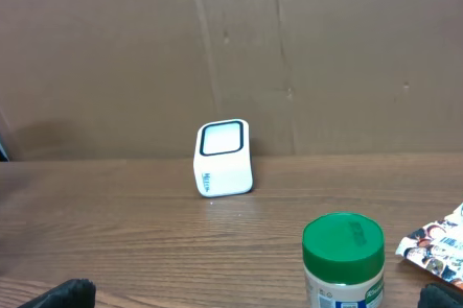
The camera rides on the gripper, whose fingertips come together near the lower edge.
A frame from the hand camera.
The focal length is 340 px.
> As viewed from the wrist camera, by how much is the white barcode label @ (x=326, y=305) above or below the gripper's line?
139 mm down.
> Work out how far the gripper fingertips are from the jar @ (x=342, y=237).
192 mm.
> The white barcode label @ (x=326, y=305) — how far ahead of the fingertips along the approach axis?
133 mm.
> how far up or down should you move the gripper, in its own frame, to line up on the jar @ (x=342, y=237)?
89 mm down.
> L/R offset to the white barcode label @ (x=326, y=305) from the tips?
55 mm to the right.
